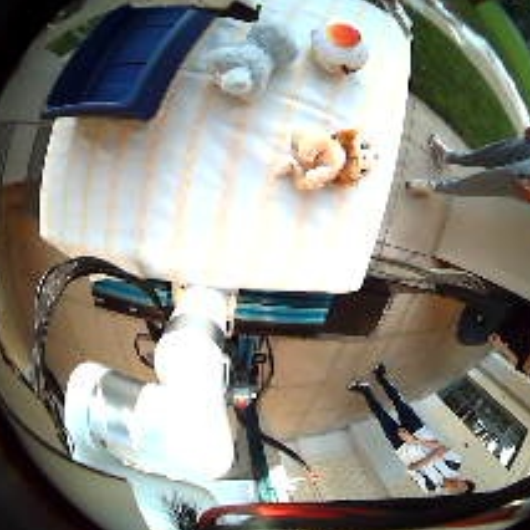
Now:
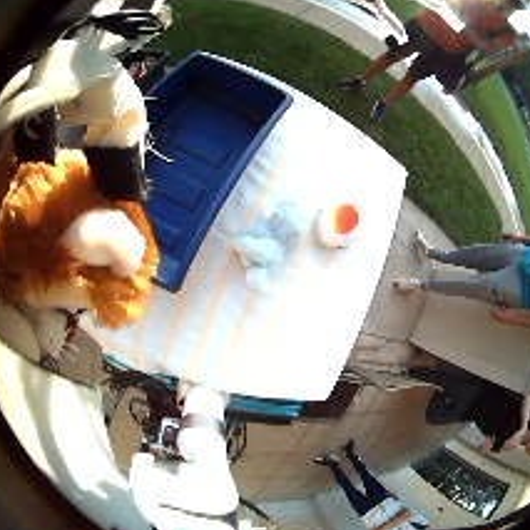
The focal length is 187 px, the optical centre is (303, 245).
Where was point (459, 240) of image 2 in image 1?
[477, 146]
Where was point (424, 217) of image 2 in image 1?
[439, 121]
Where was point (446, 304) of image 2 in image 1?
[470, 214]
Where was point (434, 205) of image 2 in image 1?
[448, 109]
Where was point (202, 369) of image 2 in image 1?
[188, 251]
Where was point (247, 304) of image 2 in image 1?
[233, 146]
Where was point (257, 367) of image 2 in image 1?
[260, 236]
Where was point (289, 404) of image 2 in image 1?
[312, 304]
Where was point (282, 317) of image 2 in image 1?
[284, 160]
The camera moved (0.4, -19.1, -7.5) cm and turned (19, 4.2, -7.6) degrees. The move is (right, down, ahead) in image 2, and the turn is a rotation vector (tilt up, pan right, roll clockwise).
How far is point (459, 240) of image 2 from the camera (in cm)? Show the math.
Match in image 1: (477, 146)
Lens distortion: too large to triangulate
Depth ≈ 184.1 cm
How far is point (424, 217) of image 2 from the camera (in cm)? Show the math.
Match in image 1: (439, 121)
Lens distortion: too large to triangulate
Depth ≈ 162.6 cm
